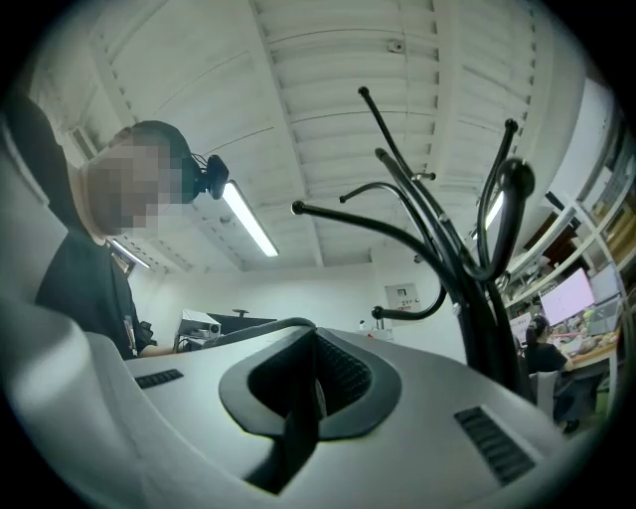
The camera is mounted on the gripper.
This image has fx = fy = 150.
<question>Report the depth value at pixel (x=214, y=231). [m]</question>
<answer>about 2.22 meters</answer>
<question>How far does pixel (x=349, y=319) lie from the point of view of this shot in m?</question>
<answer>about 2.02 meters</answer>
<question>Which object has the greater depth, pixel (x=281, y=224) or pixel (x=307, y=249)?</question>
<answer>pixel (x=307, y=249)</answer>
